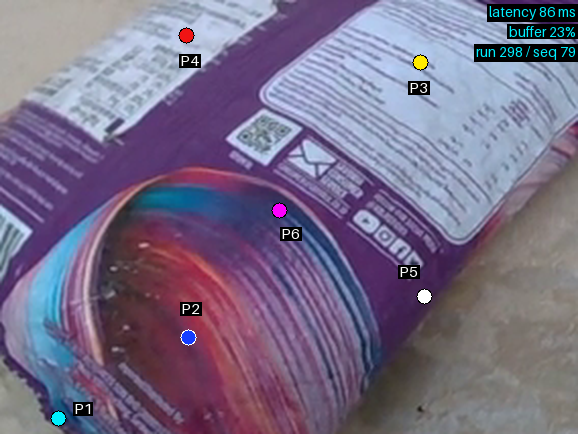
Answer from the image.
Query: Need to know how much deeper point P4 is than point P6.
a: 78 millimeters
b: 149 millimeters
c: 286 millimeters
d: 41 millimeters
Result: d
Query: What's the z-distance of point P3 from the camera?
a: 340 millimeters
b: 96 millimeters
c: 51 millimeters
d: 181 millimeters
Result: d
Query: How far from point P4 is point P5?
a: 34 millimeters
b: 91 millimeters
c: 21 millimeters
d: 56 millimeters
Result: b
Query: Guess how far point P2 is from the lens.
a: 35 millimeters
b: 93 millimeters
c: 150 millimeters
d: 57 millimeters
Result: c
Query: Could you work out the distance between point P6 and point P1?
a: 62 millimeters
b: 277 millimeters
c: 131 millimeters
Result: a
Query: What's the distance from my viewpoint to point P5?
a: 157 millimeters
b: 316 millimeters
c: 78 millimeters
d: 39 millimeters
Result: a
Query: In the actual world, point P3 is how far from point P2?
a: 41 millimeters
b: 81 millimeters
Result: b
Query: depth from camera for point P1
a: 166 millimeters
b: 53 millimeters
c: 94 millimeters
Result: a
